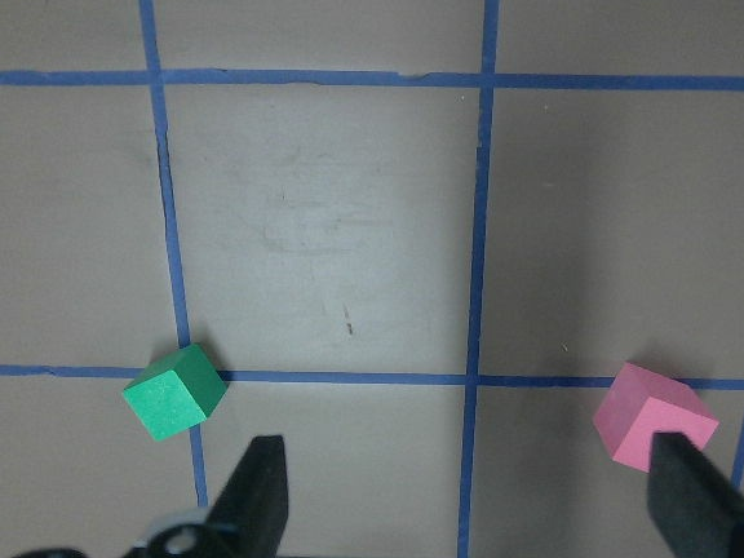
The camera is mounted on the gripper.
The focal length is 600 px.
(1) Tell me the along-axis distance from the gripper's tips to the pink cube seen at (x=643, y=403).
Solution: 27.9 centimetres
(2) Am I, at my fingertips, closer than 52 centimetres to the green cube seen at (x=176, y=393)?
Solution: yes
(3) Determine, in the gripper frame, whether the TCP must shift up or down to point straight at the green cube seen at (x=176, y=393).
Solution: down
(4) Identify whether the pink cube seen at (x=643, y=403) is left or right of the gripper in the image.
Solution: right
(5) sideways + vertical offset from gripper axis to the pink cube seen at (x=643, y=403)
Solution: right 14.6 centimetres, down 9.9 centimetres
